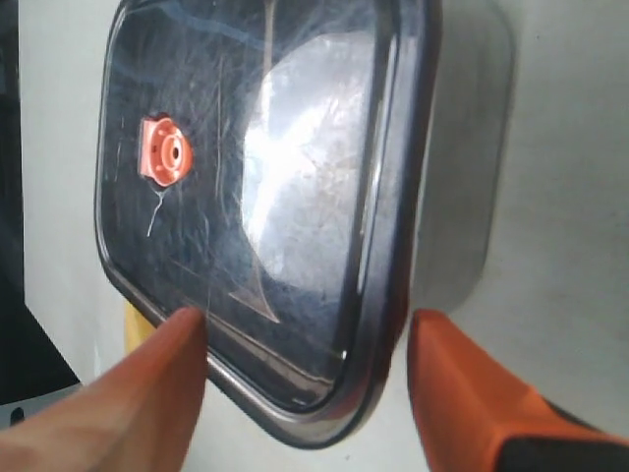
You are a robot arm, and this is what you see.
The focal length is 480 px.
### From this vantage point, how far off is the lid at x=268, y=211? Report lengths in cm. Return JSON.
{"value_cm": 15.5}

### Is it the case that point x=436, y=380 is closer to the camera than point x=262, y=339? Return JSON.
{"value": true}

### With point x=327, y=286 as zero, what's the depth of point x=193, y=445? Report lengths in cm. Return JSON.
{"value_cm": 24.4}

